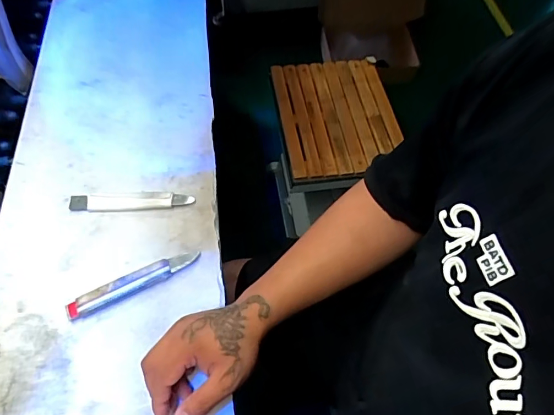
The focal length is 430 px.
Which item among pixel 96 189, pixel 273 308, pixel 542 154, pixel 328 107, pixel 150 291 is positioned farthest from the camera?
pixel 328 107

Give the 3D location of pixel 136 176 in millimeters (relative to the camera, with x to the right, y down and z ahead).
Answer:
(-202, -44, 619)

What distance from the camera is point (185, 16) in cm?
82.5

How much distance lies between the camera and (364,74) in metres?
1.111

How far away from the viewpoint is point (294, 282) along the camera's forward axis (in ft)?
1.556

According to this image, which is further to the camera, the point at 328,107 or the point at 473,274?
the point at 328,107

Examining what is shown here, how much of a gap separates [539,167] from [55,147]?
0.631m

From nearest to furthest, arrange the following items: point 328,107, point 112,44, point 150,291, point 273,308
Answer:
point 273,308 < point 150,291 < point 112,44 < point 328,107

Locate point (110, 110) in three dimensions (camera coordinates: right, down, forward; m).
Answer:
(-0.268, -0.156, 0.697)

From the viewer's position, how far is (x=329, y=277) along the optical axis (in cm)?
48.0

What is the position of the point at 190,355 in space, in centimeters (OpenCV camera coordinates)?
(-8.6, 14.6, 42.5)

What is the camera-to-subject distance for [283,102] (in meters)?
1.049

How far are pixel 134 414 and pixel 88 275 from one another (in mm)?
182

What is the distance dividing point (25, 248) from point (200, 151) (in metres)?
0.272

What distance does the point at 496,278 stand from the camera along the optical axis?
0.271 m

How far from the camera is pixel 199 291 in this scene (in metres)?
0.543

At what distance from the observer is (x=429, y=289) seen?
1.100 feet

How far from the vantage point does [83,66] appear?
2.472ft

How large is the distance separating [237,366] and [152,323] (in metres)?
0.140

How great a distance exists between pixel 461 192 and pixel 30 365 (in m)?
0.488

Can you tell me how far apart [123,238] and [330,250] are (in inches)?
11.10

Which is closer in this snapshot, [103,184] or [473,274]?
[473,274]

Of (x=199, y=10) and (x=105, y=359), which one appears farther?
(x=199, y=10)
